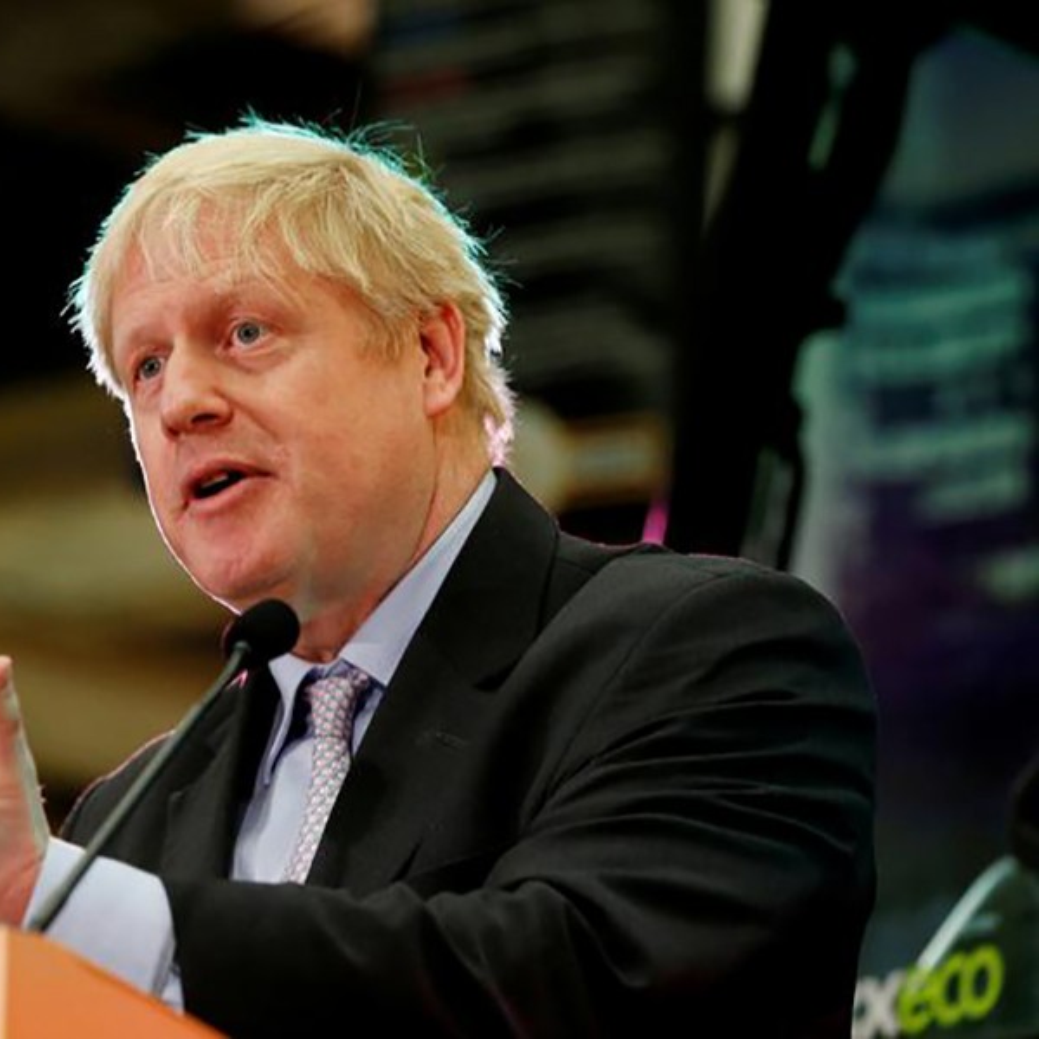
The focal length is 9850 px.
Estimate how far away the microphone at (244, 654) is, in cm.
507.5
